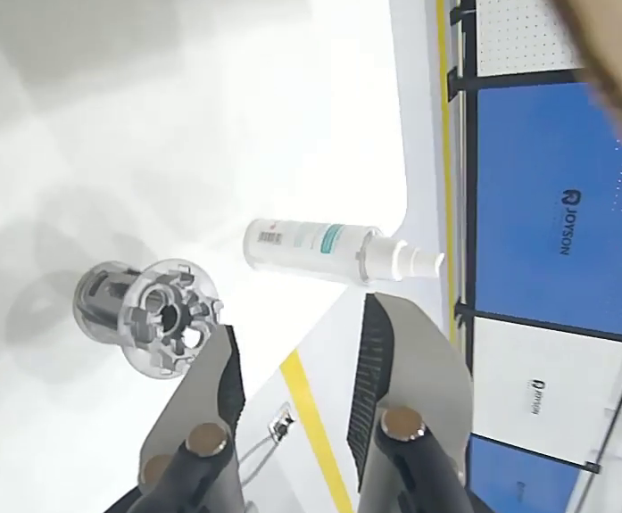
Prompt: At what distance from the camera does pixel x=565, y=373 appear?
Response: 283.2 centimetres

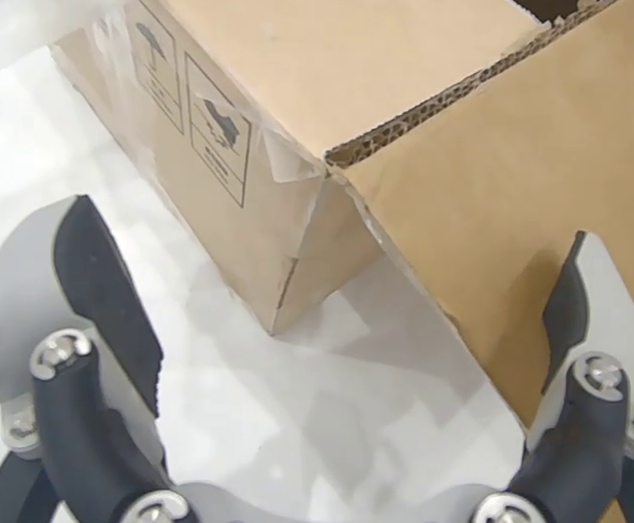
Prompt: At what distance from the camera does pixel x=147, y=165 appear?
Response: 25.5 centimetres

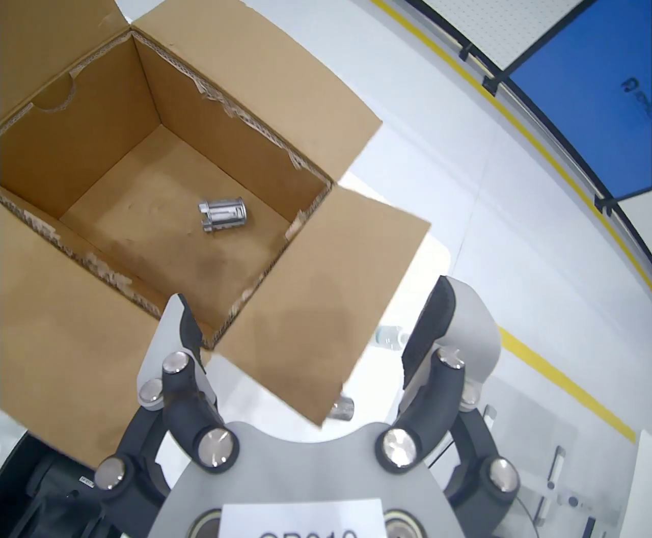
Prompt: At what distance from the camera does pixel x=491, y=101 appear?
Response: 166.9 centimetres

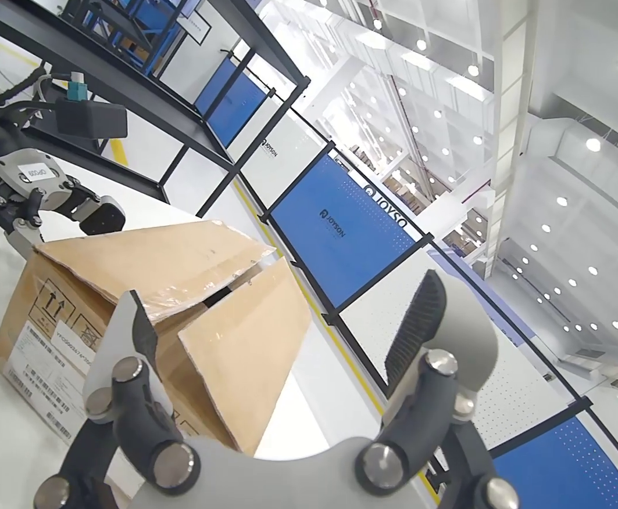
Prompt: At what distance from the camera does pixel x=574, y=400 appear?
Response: 167.4 centimetres

